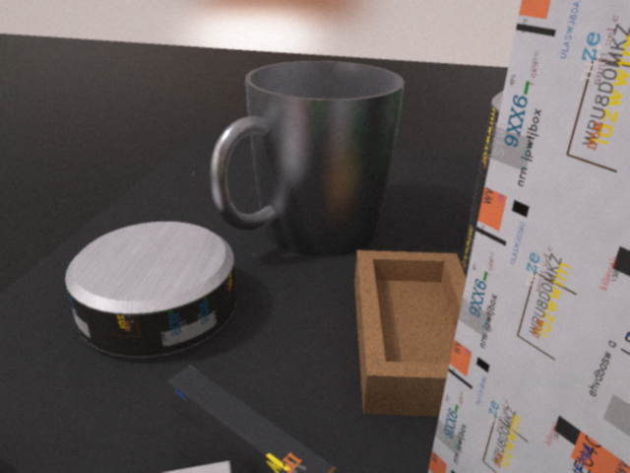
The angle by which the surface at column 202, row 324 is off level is 90 deg.
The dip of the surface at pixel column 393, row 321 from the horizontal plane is 0 deg.
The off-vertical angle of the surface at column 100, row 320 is 0 deg.
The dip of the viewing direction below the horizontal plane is 30 deg.
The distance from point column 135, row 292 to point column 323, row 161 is 12.7 cm.
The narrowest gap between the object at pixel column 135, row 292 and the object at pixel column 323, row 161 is 1.2 cm.
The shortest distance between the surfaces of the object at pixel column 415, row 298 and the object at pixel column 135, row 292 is 6.7 cm.
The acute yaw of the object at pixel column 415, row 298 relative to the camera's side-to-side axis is 89 deg.
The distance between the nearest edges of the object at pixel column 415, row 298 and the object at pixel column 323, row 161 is 3.0 cm.
